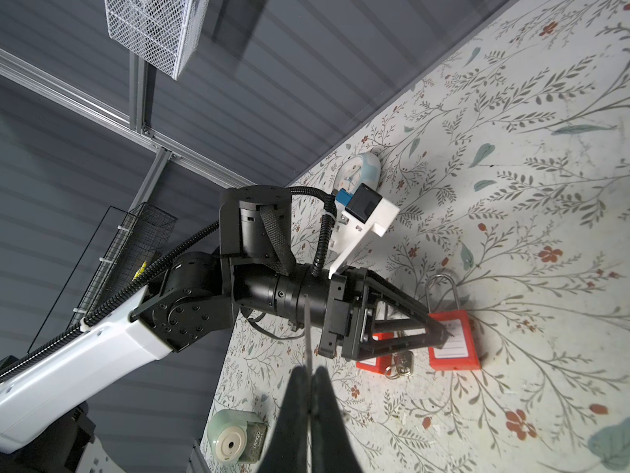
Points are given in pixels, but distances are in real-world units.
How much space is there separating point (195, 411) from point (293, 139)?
2.527 feet

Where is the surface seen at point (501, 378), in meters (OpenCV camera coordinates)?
(0.153, 0.109, 0.223)

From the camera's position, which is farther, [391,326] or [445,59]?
[445,59]

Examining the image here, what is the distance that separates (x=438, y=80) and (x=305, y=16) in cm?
24.8

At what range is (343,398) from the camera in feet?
1.16

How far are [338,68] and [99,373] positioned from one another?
0.57 m

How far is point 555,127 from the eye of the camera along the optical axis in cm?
25.3

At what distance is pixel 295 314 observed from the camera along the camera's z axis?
259 millimetres

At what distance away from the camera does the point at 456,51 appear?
0.41 meters

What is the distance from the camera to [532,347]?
21.2 cm

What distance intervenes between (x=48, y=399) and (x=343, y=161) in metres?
0.56

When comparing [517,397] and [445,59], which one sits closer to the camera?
[517,397]

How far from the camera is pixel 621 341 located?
17.6 cm

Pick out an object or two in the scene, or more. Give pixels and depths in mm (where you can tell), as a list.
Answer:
- green tape dispenser (236, 440): 437 mm
- key (307, 328)

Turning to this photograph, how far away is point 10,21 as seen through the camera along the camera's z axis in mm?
571

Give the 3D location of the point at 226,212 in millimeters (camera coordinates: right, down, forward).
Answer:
(-79, -20, 234)

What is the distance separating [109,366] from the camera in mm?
248

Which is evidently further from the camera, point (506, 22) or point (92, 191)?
point (92, 191)
